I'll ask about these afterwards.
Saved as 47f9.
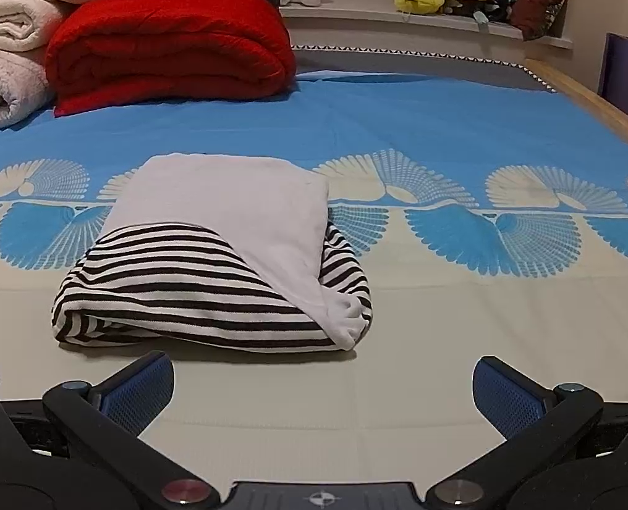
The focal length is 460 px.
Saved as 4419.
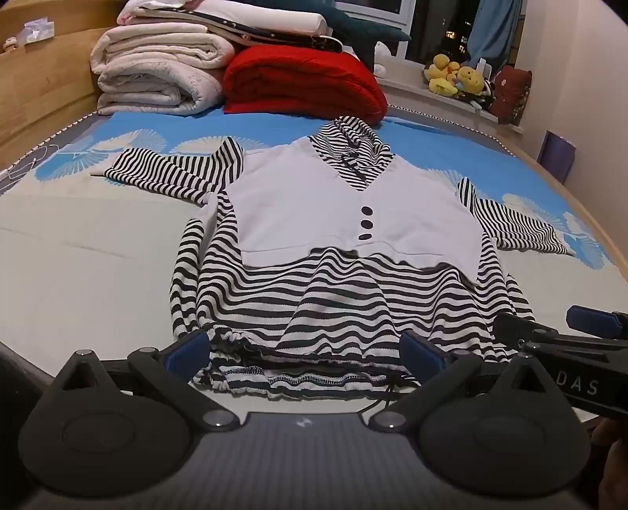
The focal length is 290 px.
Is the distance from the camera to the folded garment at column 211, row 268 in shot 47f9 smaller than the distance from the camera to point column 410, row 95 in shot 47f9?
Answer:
Yes.
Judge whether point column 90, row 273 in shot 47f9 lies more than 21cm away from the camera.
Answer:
Yes.
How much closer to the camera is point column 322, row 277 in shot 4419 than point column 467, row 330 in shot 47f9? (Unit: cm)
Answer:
10.3cm.
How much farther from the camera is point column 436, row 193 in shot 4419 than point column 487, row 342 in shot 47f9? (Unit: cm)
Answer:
16.0cm.
